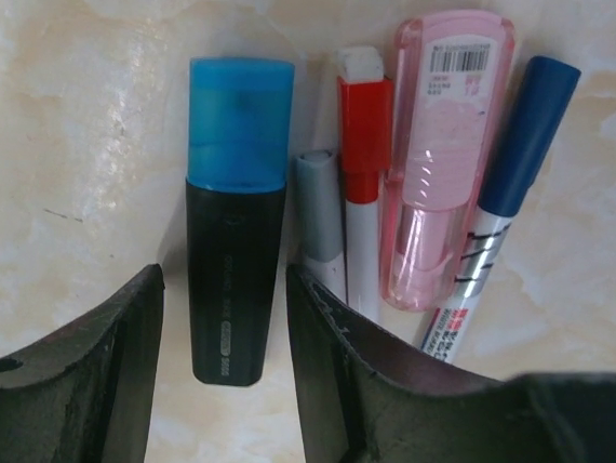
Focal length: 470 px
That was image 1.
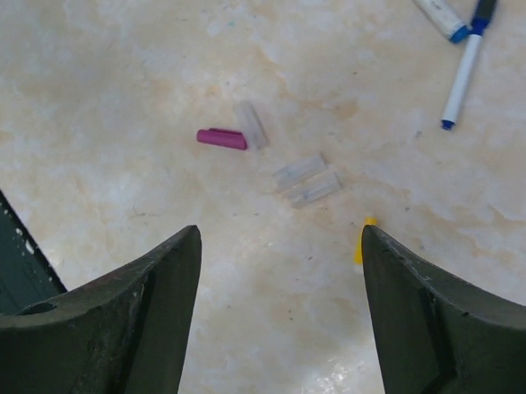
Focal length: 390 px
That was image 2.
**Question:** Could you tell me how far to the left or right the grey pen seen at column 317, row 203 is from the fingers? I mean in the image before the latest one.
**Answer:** Right: 0.026 m.

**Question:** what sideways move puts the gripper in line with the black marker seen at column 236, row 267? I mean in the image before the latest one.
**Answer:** Right: 0.003 m.

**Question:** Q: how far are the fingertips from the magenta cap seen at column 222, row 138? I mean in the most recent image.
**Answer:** 0.175 m.

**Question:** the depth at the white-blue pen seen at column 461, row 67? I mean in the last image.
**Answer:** 0.280 m.

